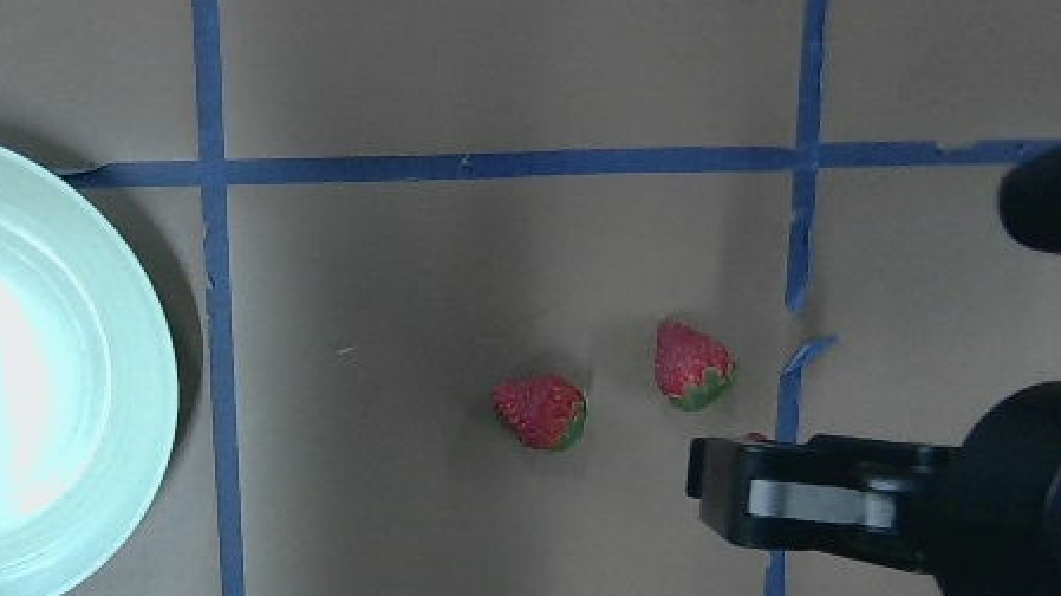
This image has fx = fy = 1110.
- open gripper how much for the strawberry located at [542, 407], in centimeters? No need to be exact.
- I'd say 3 cm.
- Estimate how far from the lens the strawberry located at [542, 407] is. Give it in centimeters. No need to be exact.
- I'd estimate 44 cm.
